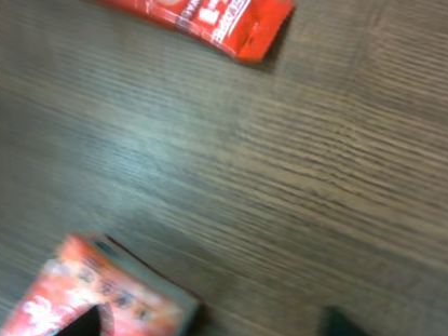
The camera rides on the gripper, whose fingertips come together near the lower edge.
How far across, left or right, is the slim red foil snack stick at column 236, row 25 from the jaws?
right by 9 mm
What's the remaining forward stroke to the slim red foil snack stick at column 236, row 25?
92 mm
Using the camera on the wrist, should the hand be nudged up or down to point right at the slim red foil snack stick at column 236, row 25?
up
